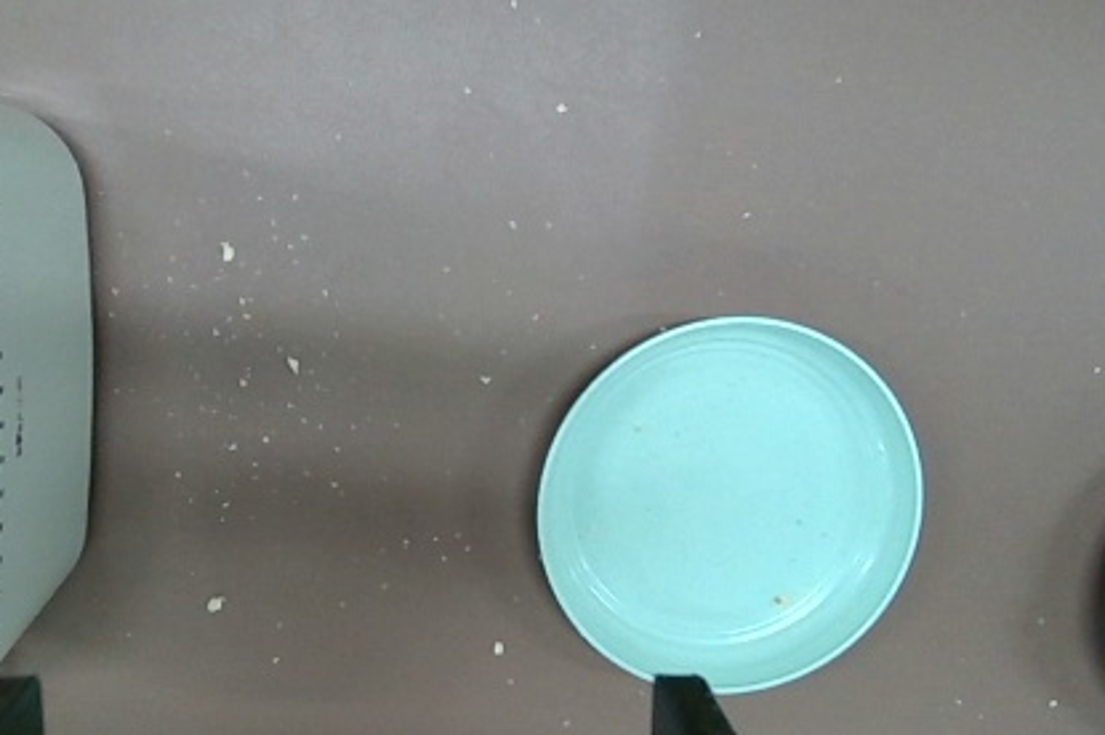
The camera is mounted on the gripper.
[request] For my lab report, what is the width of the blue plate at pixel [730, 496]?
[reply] 19.9 cm
